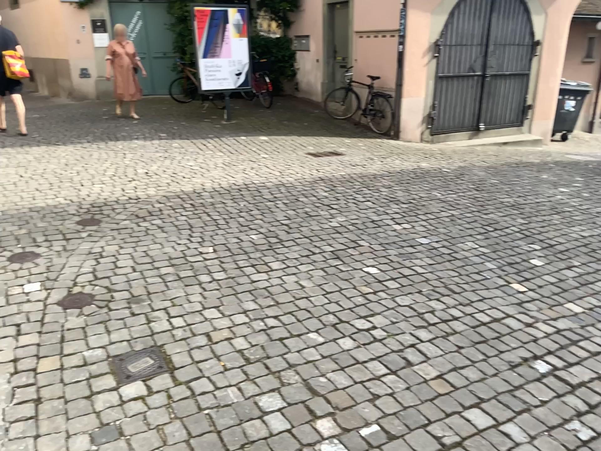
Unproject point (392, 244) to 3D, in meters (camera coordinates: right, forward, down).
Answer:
(0.75, 3.88, 0.14)

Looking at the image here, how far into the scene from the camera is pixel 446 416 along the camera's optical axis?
2031 millimetres

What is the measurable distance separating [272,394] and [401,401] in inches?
21.4

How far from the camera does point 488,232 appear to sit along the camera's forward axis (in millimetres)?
4266

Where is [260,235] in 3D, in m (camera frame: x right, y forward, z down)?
(-0.28, 3.94, 0.07)

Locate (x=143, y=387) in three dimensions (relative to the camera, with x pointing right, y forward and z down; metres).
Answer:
(-0.65, 2.12, 0.69)

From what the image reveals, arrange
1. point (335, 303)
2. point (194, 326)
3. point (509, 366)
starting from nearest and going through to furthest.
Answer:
point (509, 366)
point (194, 326)
point (335, 303)

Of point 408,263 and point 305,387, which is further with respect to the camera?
point 408,263

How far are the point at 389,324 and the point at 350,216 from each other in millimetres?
1912

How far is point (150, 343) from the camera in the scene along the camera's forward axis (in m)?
2.44

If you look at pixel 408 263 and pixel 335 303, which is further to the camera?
pixel 408 263

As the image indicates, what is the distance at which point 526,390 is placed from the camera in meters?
2.22

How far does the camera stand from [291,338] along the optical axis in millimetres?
2520

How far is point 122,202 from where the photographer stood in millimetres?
4582

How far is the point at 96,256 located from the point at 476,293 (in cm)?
253

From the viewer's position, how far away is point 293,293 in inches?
118

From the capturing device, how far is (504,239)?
4133mm

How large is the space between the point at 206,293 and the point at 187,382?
2.77ft

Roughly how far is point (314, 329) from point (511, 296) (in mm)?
1362

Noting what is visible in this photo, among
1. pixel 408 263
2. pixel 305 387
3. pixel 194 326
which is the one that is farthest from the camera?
pixel 408 263

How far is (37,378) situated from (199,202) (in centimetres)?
267

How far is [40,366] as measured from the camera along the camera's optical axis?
222cm

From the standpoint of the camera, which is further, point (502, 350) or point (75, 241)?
point (75, 241)
